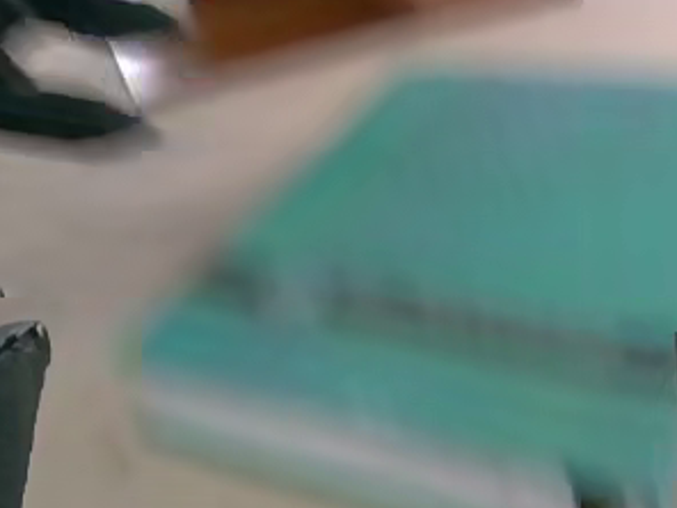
camera proximity the spot at pixel (476,497) vs the spot at pixel (330,278) ... the spot at pixel (476,497)
camera proximity the spot at pixel (5,35) vs the spot at pixel (648,262) ... the spot at pixel (648,262)
distance from camera to the spot at pixel (659,268) ... 26.0 cm
real distance the spot at pixel (218,408) to the spot at pixel (5,35) ... 17.8 cm
the spot at pixel (431,358) camera depth ... 24.2 cm
the spot at pixel (218,408) camera distance ... 24.2 cm
